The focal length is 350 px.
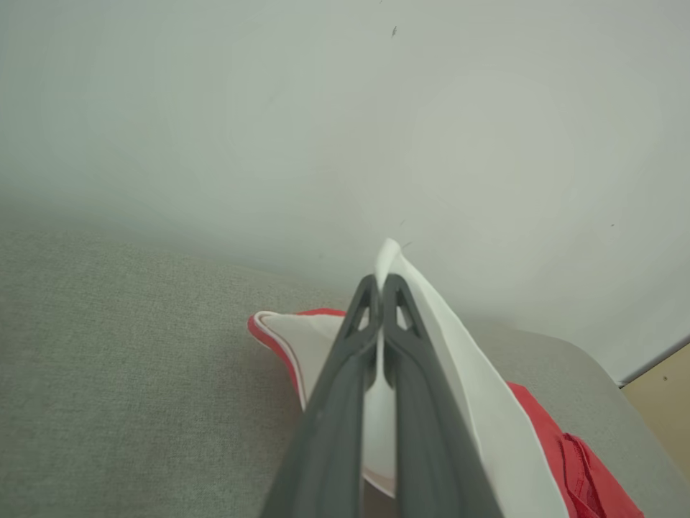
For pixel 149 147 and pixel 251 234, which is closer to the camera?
pixel 149 147

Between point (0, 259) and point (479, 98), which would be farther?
point (479, 98)

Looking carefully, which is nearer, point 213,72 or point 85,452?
point 85,452

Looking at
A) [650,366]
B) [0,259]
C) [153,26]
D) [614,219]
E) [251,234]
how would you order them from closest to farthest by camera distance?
[0,259]
[153,26]
[251,234]
[614,219]
[650,366]

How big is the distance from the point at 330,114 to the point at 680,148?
578mm

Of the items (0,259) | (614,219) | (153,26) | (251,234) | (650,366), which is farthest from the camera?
(650,366)

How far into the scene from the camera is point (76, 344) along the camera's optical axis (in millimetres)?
216

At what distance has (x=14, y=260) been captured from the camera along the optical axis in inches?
9.49

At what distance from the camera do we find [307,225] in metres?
0.49

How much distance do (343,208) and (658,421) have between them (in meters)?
1.42

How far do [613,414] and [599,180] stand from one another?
1.152ft

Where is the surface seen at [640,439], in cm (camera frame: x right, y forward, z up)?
(39.9, 44.1, -24.6)

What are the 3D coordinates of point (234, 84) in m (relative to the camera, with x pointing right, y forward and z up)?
(-0.110, 0.355, 0.174)

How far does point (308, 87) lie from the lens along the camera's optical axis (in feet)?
1.21

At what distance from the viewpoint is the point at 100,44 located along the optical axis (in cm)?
31.5

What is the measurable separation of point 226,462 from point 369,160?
0.35m

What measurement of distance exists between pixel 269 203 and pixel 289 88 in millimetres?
144

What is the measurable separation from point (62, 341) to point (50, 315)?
0.02 m

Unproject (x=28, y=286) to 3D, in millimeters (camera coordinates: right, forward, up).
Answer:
(-198, 231, -17)

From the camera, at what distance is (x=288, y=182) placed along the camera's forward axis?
439mm

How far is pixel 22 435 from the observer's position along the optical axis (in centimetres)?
17.2

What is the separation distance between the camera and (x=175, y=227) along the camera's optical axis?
454 millimetres

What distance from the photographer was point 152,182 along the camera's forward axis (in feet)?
1.34
